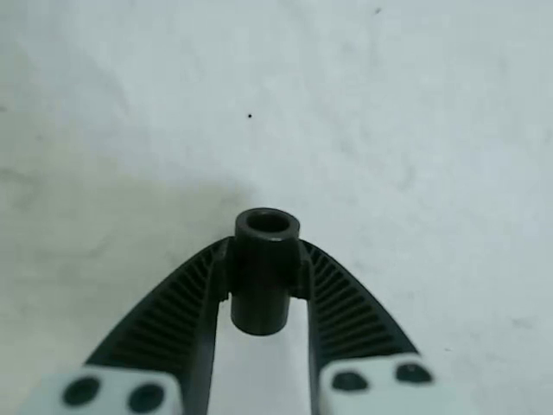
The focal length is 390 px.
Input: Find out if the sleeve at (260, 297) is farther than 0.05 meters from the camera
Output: yes
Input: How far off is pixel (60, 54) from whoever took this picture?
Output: 0.12 meters
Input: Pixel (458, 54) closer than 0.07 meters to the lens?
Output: no
